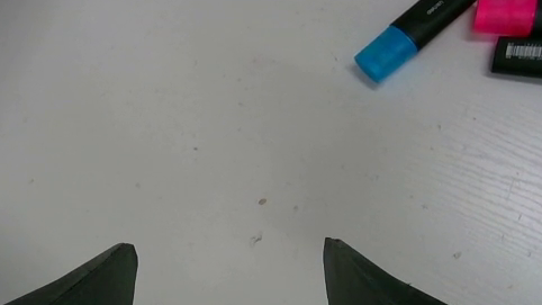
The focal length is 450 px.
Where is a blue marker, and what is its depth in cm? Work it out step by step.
Position in the image: (436, 10)
Opposite edges: (417, 2), (441, 30)
Apparent size = √((441 − 417)² + (30 − 2)²) = 37 px
Actual size ≈ 2.5 cm
Distance from the camera = focal length × actual size / apparent size = 450 × 2.5 / 37 = 30.4 cm
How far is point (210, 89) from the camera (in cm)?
35.1
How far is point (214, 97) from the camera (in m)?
0.35
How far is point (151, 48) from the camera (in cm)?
38.0
